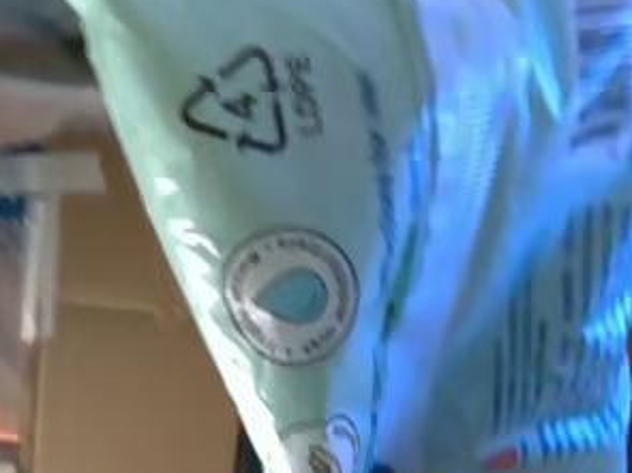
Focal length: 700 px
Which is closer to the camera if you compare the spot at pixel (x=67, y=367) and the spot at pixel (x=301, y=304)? spot at pixel (x=301, y=304)
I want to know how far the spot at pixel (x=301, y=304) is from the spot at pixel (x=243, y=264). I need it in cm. 0.8
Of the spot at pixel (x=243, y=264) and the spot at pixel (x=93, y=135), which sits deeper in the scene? spot at pixel (x=93, y=135)
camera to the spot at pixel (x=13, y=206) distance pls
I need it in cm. 89.8
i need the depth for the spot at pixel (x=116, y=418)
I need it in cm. 89.3
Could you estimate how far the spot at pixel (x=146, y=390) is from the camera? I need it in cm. 89.0
